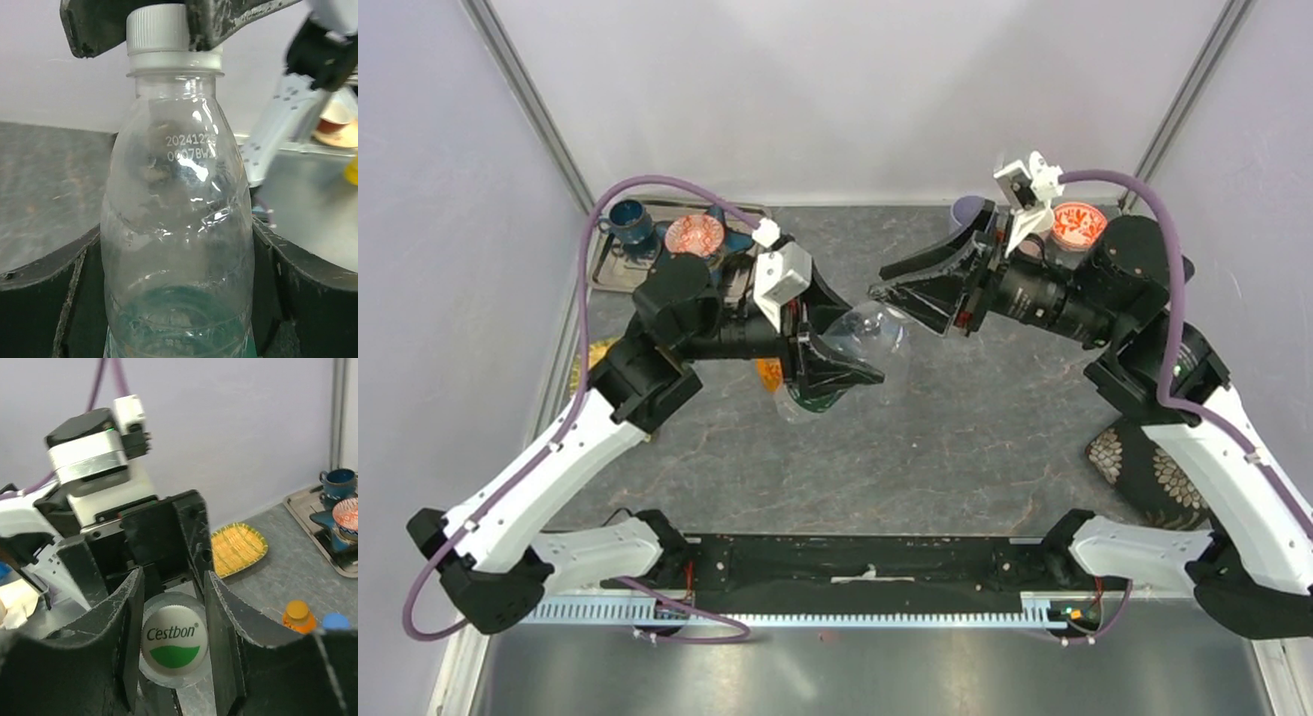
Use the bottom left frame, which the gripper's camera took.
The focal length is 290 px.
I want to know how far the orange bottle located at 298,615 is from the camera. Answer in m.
Around 0.511 meters.
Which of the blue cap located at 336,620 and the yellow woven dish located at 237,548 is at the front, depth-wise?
The closer one is the blue cap.
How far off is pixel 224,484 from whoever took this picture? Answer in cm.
Roughly 88.4 centimeters from the viewpoint.
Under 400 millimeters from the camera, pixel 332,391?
No.
